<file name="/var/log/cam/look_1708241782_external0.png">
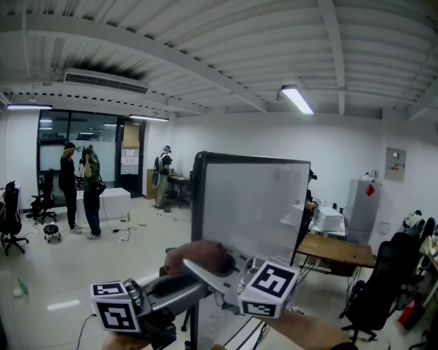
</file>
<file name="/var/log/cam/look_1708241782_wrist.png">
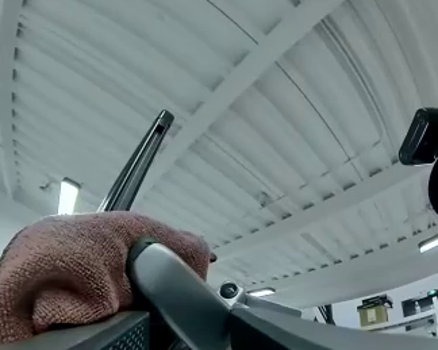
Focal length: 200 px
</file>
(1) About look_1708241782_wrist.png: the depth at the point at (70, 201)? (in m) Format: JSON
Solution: {"result_m": 1.76}
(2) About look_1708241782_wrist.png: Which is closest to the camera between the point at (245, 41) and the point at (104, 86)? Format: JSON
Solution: {"result": "point at (245, 41)"}
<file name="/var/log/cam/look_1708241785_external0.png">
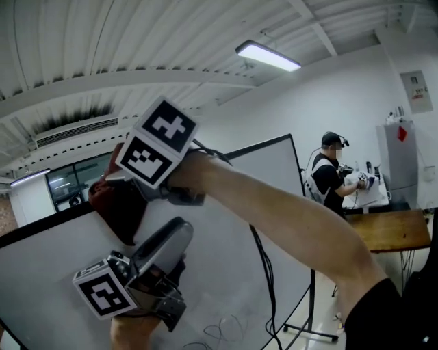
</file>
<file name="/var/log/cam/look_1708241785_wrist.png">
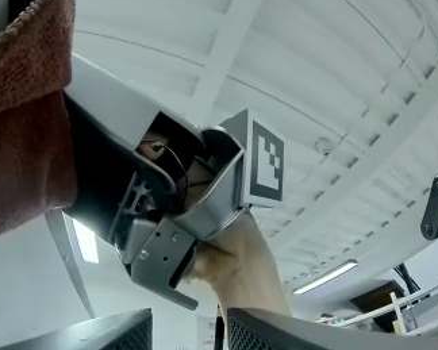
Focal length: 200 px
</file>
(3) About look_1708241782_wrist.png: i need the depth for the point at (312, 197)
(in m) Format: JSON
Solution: {"result_m": 1.96}
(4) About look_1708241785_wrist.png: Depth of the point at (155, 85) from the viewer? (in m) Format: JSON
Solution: {"result_m": 1.17}
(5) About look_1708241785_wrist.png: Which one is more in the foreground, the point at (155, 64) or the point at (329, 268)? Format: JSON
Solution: {"result": "point at (155, 64)"}
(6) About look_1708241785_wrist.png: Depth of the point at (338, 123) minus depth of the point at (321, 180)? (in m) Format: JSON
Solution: {"result_m": -0.39}
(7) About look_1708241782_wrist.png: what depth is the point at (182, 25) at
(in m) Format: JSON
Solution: {"result_m": 1.09}
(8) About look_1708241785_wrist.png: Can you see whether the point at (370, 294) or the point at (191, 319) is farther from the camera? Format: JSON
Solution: {"result": "point at (370, 294)"}
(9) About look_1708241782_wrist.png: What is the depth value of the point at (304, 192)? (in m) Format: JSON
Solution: {"result_m": 1.92}
